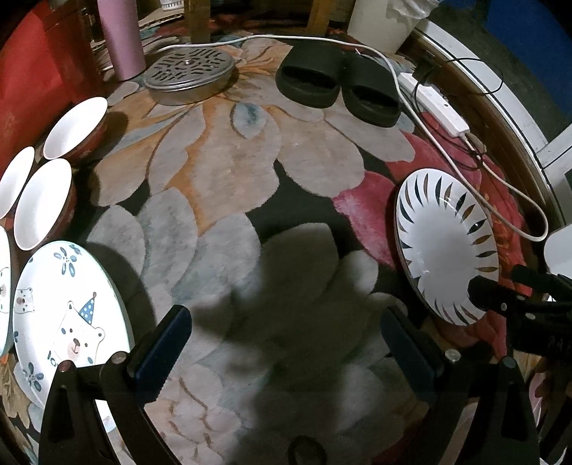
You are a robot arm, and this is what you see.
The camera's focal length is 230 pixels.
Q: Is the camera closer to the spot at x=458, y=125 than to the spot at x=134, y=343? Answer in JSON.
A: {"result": false}
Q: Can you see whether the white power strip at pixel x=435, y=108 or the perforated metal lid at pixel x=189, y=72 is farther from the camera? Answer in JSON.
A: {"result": "white power strip"}
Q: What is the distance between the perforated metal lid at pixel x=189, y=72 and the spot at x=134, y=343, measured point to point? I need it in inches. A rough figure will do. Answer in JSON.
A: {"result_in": 13}
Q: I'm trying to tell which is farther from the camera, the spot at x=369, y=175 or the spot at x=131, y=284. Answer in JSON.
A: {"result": "spot at x=369, y=175"}
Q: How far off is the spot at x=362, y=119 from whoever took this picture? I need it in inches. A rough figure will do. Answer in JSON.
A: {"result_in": 12}
